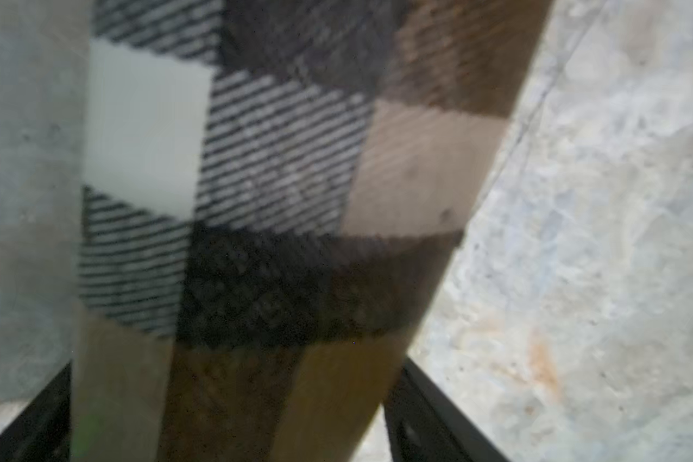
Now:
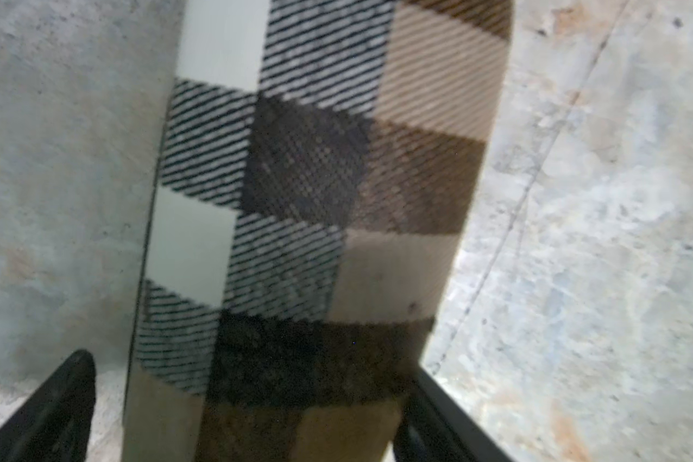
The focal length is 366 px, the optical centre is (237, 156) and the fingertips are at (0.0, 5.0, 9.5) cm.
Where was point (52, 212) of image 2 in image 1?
out of view
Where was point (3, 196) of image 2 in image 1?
out of view
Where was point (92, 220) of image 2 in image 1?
[7, 119]
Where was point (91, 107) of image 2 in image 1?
out of view
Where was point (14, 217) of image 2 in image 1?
out of view
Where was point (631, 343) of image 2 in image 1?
[620, 267]
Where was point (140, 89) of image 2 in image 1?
out of view
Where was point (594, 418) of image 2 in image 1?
[569, 343]
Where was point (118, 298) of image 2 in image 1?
[51, 221]
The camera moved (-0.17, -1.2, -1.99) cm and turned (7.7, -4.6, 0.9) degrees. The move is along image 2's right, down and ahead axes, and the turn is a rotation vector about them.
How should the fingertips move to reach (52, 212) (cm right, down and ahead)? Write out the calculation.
Same point in image 1: out of view, so can't triangulate
Depth ≈ 9.7 cm
Right of the camera = (x - centre x) · depth / focal length = (52 - 237) · 9.7 / 366 = -4.9 cm
Down from the camera = (y - centre y) · depth / focal length = (212 - 156) · 9.7 / 366 = 1.5 cm
From the fingertips = (right, down, depth) - fingertips = (-4.9, 1.5, 9.7) - (0.0, 5.0, 9.5) = (-4.9, -3.5, 0.2) cm
Between the fingers? no
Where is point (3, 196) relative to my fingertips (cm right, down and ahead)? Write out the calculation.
Same point in image 1: out of view, so can't triangulate
Depth ≈ 9.6 cm
Right of the camera = (x - centre x) · depth / focal length = (3 - 237) · 9.6 / 366 = -6.1 cm
Down from the camera = (y - centre y) · depth / focal length = (196 - 156) · 9.6 / 366 = 1.0 cm
From the fingertips = (right, down, depth) - fingertips = (-6.1, 1.0, 9.6) - (0.0, 5.0, 9.5) = (-6.1, -4.0, 0.1) cm
Between the fingers? no
